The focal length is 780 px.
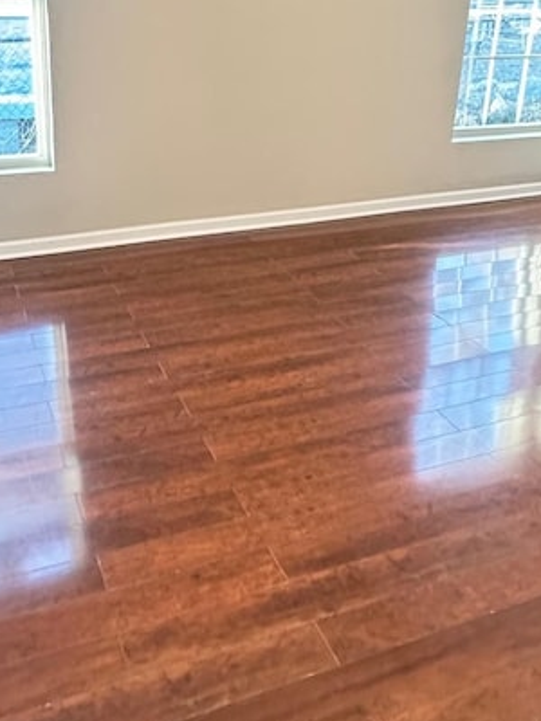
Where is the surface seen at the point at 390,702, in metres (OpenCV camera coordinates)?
(0.23, 0.66, 1.68)

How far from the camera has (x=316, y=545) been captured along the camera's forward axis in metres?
2.04

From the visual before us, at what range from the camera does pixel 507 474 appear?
7.64ft

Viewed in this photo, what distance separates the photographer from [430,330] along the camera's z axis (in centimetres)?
308

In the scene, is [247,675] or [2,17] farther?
[2,17]

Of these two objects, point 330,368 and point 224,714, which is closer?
point 224,714

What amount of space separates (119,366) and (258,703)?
53.3 inches

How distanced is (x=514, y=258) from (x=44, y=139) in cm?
231

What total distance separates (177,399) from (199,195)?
5.08 feet

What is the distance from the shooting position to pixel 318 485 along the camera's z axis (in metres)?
2.24

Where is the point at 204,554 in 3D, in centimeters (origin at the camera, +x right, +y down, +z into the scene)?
(-16, 46, 200)

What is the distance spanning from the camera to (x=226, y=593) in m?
1.89

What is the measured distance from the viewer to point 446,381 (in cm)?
275

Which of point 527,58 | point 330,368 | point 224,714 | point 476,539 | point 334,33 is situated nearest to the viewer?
point 224,714

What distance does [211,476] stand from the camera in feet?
7.37

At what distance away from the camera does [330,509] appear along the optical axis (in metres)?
2.16

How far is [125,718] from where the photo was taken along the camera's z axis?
63.4 inches

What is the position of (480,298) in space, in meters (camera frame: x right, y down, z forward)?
(0.89, -0.28, 3.36)

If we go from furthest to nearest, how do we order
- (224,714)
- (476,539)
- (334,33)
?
(334,33)
(476,539)
(224,714)

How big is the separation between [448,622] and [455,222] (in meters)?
2.76

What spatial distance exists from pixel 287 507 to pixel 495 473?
24.6 inches

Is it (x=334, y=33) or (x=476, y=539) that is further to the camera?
(x=334, y=33)

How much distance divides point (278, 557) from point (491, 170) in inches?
127
